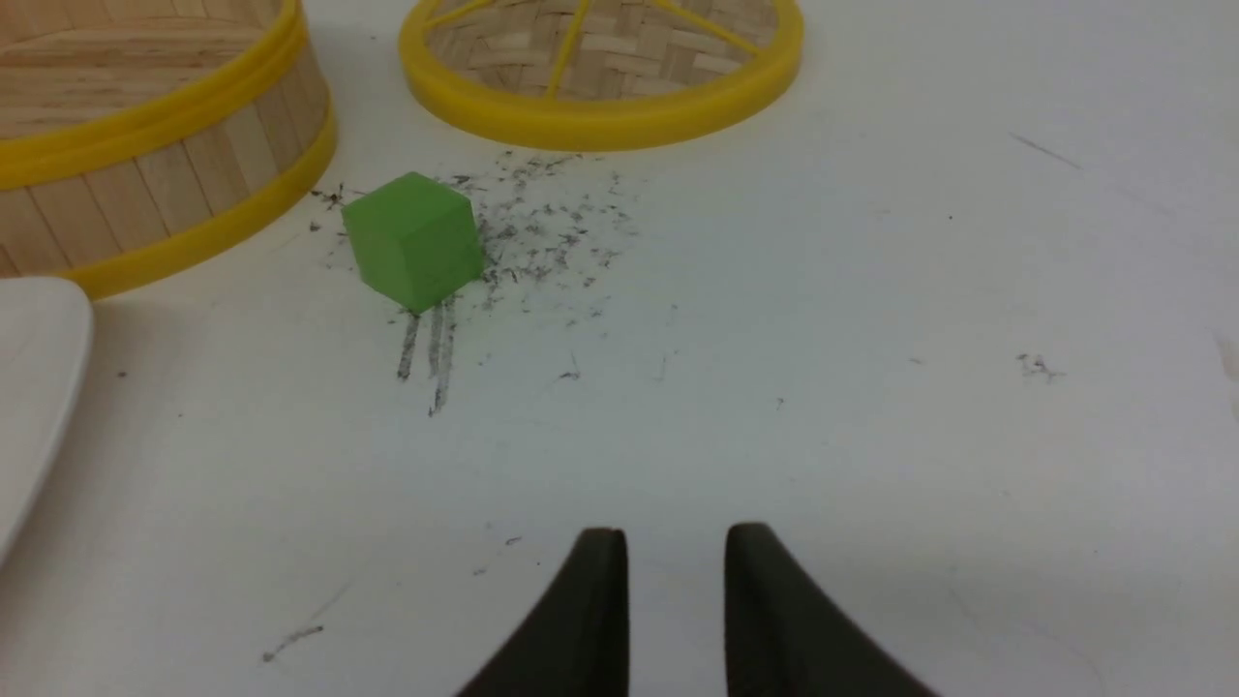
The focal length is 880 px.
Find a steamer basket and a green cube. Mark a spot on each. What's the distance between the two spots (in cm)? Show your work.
Steamer basket: pixel (169, 119), depth: about 32.7 cm
Green cube: pixel (410, 226), depth: about 31.8 cm
Gap across the image: about 10.0 cm
Depth gap = 32.7 - 31.8 = 0.9 cm
Straight-line distance = sqrt(gap across the image^2 + depth gap^2) = sqrt(10.0^2 + 0.9^2) = 10.0 cm
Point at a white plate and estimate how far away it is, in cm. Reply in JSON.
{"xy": [45, 306], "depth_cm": 30.7}
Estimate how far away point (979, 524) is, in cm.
25.5
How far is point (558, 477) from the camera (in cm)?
27.4
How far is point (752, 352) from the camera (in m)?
0.312
